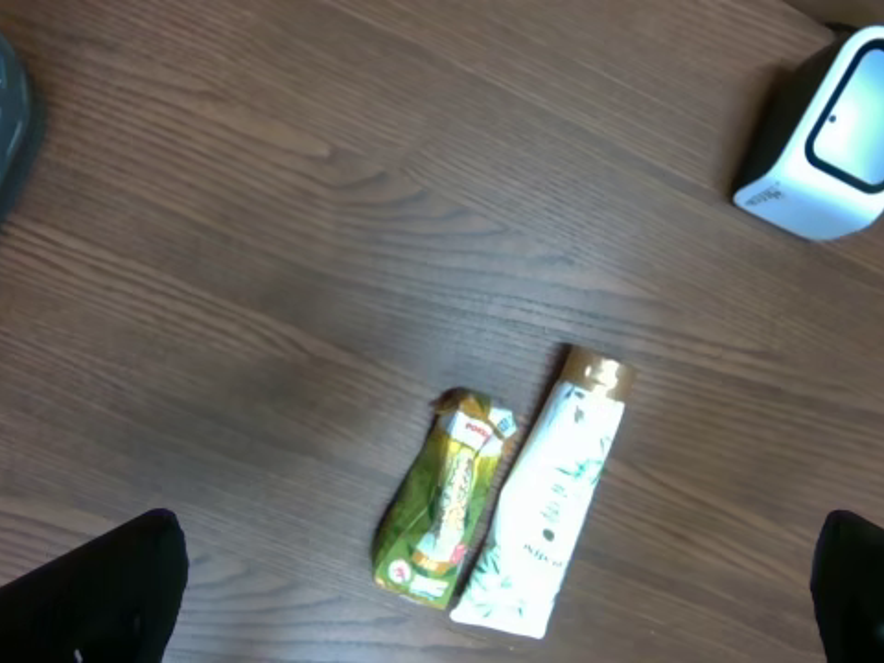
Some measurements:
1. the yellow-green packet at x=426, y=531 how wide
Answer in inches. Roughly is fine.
around 2 in
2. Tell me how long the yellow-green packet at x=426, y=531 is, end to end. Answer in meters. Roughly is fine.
around 0.14 m
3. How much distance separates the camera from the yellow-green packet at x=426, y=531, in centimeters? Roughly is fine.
around 38 cm
